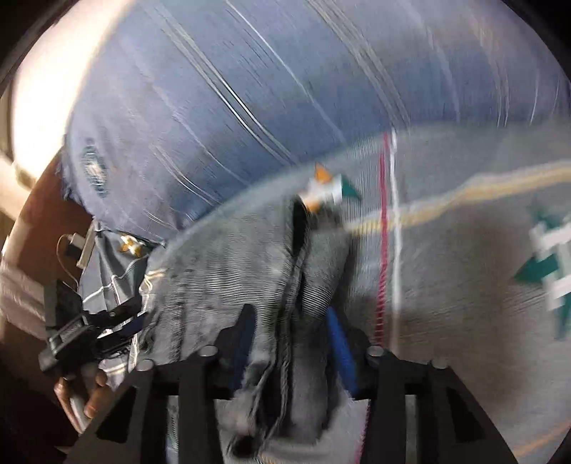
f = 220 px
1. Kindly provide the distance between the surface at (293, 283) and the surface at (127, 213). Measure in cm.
About 49.0 centimeters
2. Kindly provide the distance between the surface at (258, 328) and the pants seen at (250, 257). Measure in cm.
About 5.5 centimeters
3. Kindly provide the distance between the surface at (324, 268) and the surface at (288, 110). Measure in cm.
About 18.8 centimeters
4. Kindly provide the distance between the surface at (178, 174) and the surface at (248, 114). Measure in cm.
About 16.2 centimeters
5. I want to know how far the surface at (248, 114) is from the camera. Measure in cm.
About 22.5 centimeters
